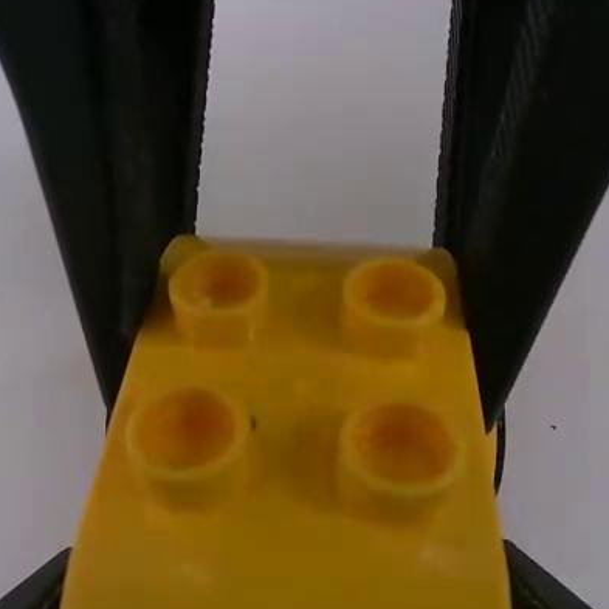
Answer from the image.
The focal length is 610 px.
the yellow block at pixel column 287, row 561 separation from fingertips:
4.8 cm
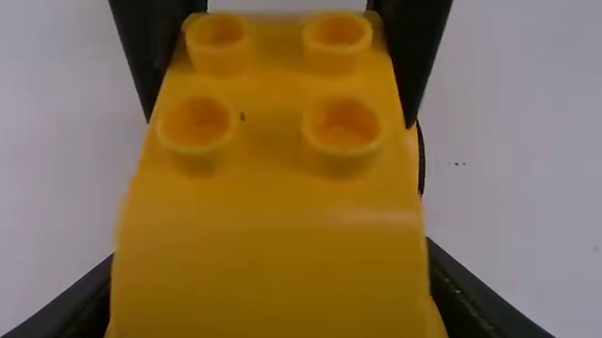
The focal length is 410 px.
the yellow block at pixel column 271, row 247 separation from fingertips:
4.9 cm
